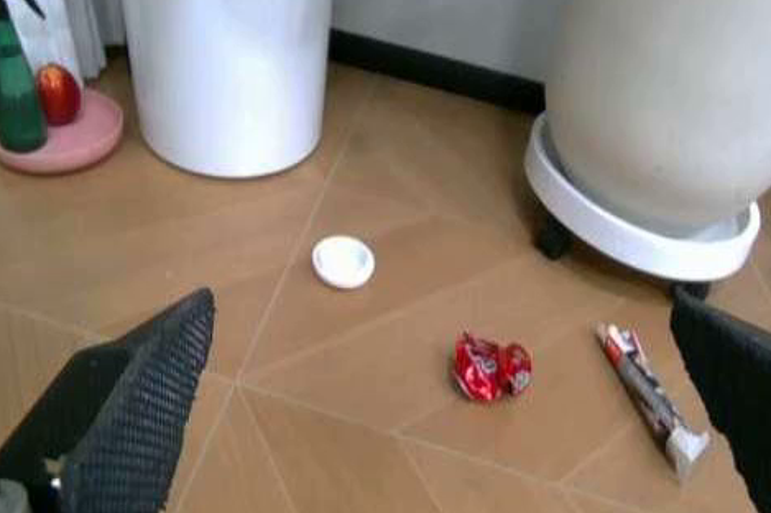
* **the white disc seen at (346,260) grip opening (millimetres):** 97
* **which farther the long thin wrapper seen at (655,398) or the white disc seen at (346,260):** white disc
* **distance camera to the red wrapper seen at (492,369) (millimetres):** 660
